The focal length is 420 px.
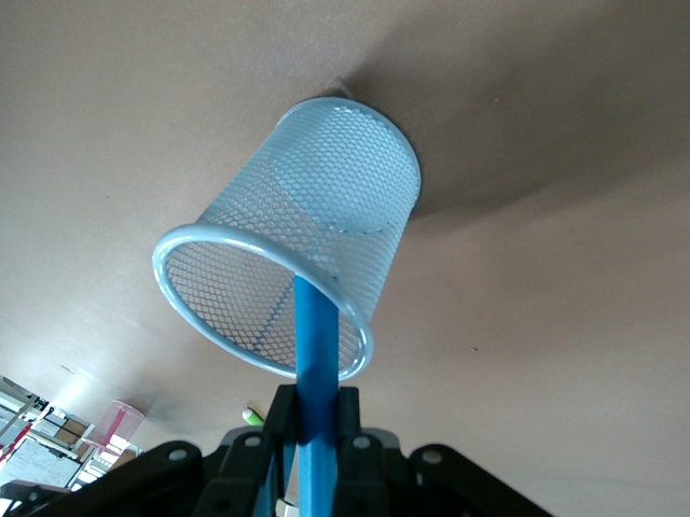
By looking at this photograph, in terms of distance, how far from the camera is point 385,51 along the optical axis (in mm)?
164

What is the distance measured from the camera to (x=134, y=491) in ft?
0.318

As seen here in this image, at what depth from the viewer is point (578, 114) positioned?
0.156 metres

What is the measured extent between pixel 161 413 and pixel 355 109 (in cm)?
91.5

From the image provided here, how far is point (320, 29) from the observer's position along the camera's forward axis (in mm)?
167

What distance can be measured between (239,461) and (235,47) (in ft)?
0.554

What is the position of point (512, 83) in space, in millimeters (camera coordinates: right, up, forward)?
(62, 67, 156)

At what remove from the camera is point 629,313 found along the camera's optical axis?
0.219 m

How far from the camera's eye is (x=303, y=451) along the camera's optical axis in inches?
5.66

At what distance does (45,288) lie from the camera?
0.538m

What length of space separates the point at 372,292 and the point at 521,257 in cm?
10.9

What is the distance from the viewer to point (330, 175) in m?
0.155

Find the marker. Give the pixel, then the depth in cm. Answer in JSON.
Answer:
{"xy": [316, 355], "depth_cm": 14.0}

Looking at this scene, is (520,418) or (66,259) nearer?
(520,418)

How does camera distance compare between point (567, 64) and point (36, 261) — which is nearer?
point (567, 64)

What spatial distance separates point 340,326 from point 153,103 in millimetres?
169

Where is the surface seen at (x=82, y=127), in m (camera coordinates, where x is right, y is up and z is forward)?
(-0.171, 0.086, 0.266)

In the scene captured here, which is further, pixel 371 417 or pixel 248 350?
pixel 371 417
